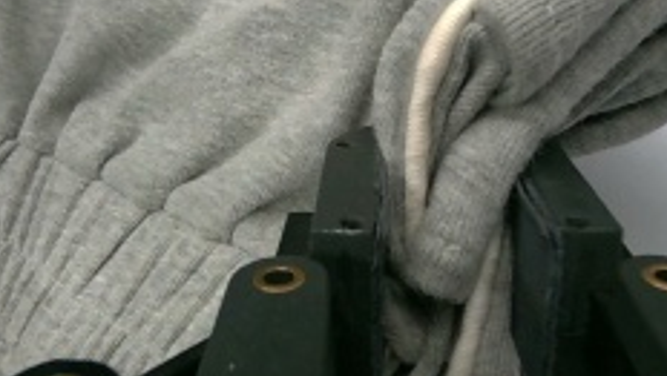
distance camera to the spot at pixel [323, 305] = 7 centimetres
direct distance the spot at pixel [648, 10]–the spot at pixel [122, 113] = 11 centimetres
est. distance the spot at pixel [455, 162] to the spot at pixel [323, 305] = 3 centimetres
